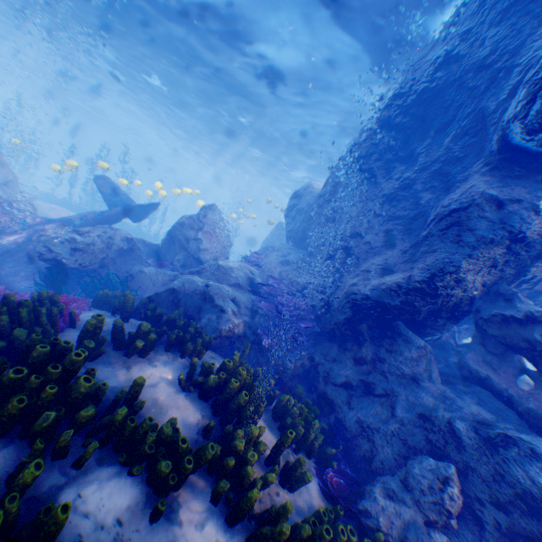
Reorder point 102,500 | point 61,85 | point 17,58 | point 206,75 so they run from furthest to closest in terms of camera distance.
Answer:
point 61,85
point 17,58
point 206,75
point 102,500

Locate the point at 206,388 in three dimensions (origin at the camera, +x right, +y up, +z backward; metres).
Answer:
(-1.08, -1.96, -4.54)

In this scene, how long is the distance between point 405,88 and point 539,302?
25.3 ft

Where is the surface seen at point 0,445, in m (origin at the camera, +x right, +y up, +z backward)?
(-2.50, -1.61, -2.50)

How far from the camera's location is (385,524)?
4070mm

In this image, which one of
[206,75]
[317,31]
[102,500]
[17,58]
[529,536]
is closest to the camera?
[102,500]

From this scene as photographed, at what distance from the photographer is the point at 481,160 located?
6355 millimetres

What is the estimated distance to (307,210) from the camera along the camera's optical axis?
13.1m

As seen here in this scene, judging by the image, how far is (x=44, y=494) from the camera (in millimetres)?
2578

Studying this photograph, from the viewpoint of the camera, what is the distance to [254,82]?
1565 cm

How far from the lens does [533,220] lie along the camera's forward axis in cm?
549

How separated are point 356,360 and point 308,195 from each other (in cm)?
956

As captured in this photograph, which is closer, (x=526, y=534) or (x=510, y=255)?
(x=526, y=534)

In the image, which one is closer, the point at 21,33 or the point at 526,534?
the point at 526,534

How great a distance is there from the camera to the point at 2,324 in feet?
11.9

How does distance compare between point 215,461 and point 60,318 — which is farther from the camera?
point 60,318

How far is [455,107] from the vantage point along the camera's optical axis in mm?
7402

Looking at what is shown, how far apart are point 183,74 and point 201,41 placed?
4.93 metres

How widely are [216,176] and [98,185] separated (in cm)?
4105

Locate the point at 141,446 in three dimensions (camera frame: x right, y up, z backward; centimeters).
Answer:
(-151, -206, -318)

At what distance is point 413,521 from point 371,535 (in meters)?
0.76

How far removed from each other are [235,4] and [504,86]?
1041 cm

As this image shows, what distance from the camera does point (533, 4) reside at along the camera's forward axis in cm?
585
